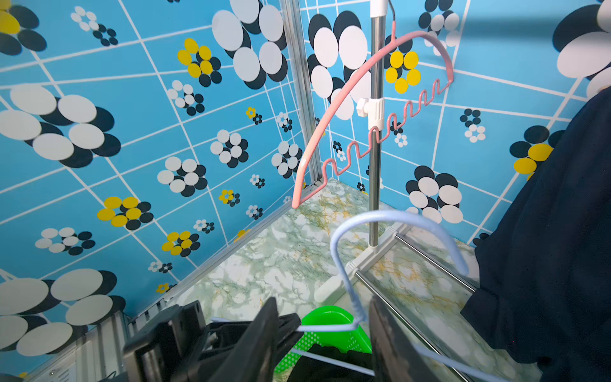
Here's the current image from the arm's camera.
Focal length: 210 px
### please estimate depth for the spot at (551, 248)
29.1 cm

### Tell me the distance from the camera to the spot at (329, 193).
83.5 cm

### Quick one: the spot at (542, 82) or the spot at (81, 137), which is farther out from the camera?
the spot at (81, 137)

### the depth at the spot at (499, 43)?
36.8 cm

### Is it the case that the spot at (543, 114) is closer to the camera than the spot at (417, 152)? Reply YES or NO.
YES

